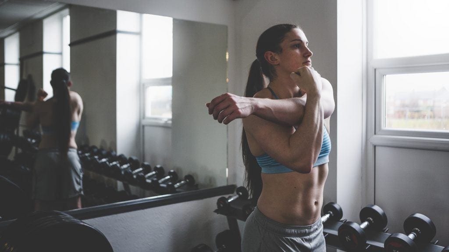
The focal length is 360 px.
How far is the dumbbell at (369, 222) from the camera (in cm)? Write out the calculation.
Edges: (382, 209), (344, 247)
Real span ≈ 26.1 cm
Span in the image = √((382 - 344)² + (247 - 209)²) = 54 px
Depth = focal length · real span / span in the image = 360 · 26.1 / 54 = 174.0 cm
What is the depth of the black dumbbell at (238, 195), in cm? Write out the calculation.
Edges: (216, 202), (248, 191)
Real span ≈ 22.5 cm
Span in the image = √((248 - 216)² + (202 - 191)²) = 34 px
Depth = focal length · real span / span in the image = 360 · 22.5 / 34 = 238.2 cm
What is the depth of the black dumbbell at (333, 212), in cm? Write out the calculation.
Edges: (332, 202), (332, 220)
Real span ≈ 10.3 cm
Span in the image = 220 - 202 = 18 px
Depth = focal length · real span / span in the image = 360 · 10.3 / 18 = 206.0 cm
